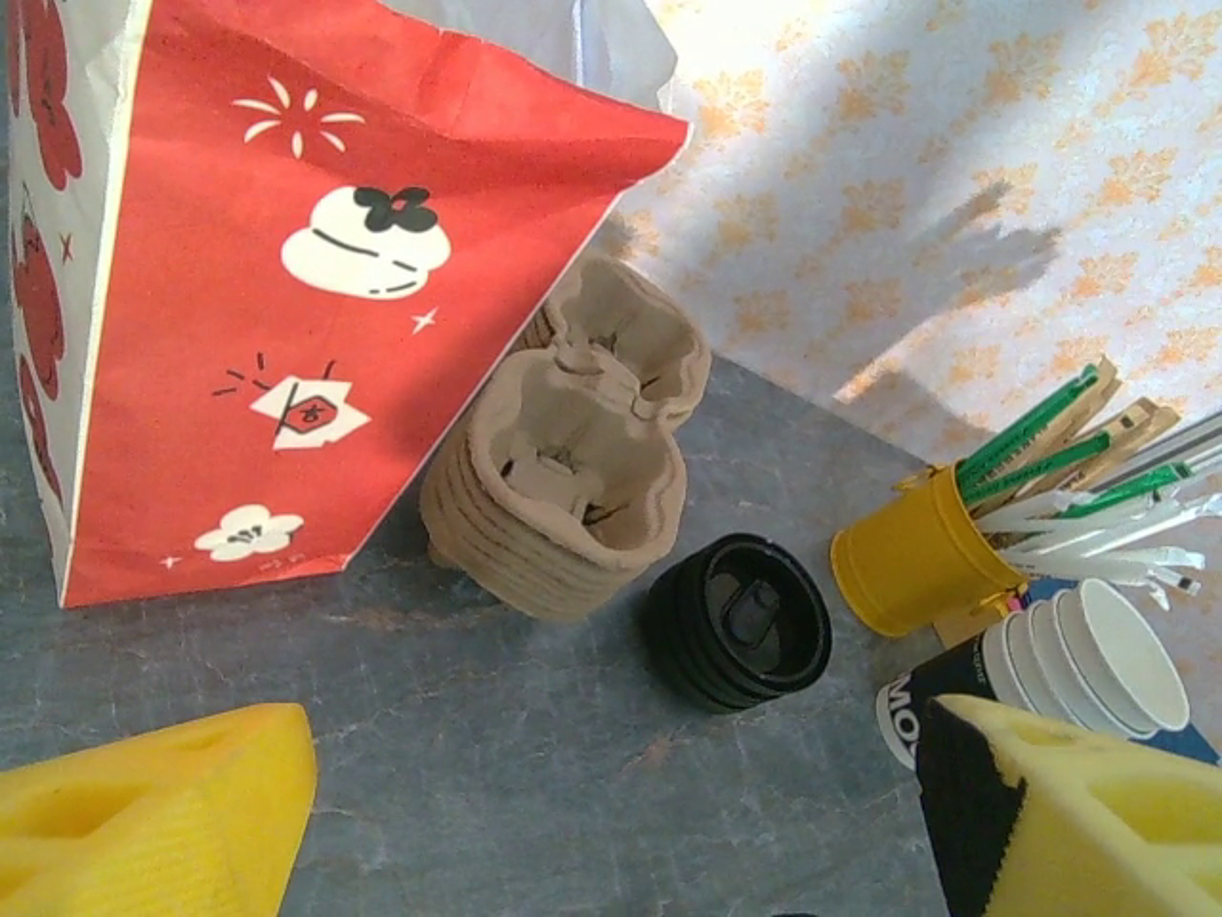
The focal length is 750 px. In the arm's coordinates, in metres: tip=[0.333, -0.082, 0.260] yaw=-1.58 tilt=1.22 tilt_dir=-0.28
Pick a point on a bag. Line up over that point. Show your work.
Bag: pixel (294, 218)
Where the gripper would land: below the image
Gap right in the image: about -0.058 m
Gap up in the image: about 0.114 m
Image right, in the arm's axes = (cos(yaw), sin(yaw)) = (cos(-1.58), sin(-1.58)) = (-0.009, -1.000)
Image up, in the arm's axes = (-sin(yaw), cos(yaw)) = (1.000, -0.009)
Move = gap right * image right + gap up * image up = -0.058 * (-0.009, -1.000) + 0.114 * (1.000, -0.009) = (0.115, 0.057) m
Target = tip + move = (0.333, -0.082) + (0.115, 0.057) = (0.448, -0.025) m
Length of the move = sqrt(0.115^2 + 0.057^2) = 0.128 m
Lined up to begin with (within 0.02 m)? 0.128 >= 0.02, so no
